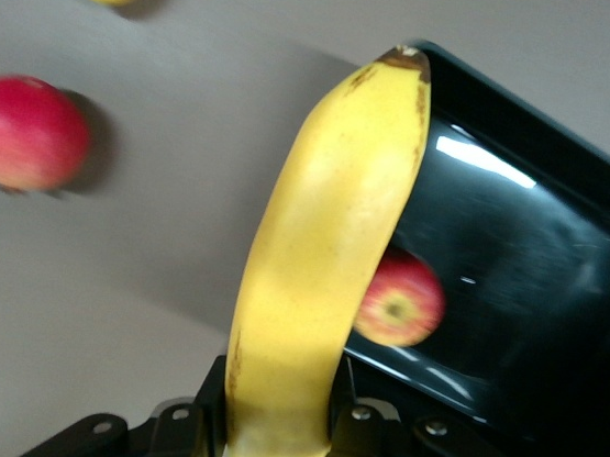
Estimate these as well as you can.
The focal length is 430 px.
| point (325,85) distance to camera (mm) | 333 |
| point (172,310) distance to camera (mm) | 385 |
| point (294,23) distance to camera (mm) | 322 |
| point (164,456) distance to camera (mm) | 92 |
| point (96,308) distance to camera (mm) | 387 |
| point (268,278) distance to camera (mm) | 118 |
